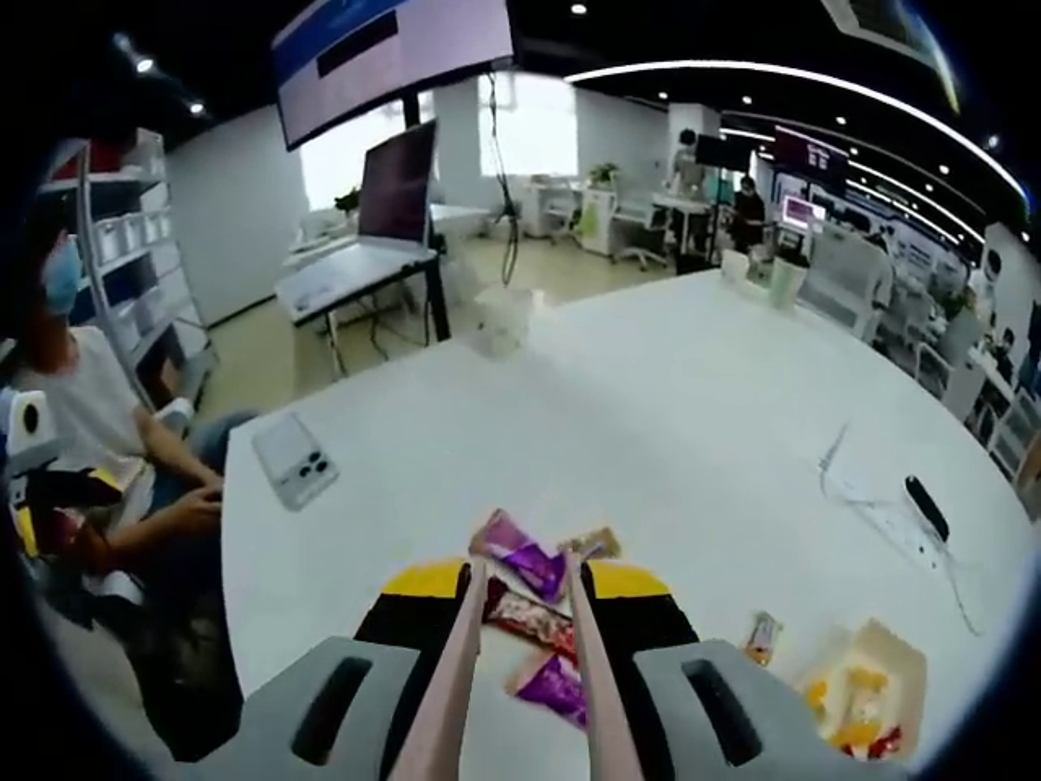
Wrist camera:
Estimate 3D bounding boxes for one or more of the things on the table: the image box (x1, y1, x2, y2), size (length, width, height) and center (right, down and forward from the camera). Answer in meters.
- purple candy wrapper: [470, 509, 566, 604], [0.080, 0.034, 0.021], [0.001, 0.121, 0.229] m

